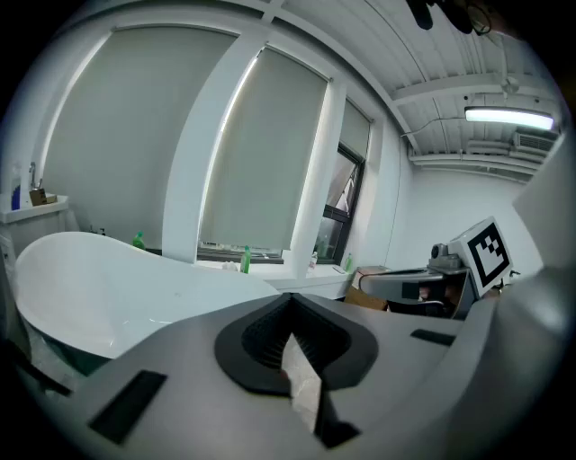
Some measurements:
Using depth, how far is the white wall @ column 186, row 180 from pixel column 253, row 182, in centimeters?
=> 46.3 centimeters
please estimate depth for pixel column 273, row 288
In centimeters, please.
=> 75.1 centimeters
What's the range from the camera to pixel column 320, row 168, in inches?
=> 41.3 inches
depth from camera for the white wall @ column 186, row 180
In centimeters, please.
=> 64.1 centimeters
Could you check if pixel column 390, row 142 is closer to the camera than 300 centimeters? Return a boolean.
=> true
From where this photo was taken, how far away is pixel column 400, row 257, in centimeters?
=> 227.7 centimeters
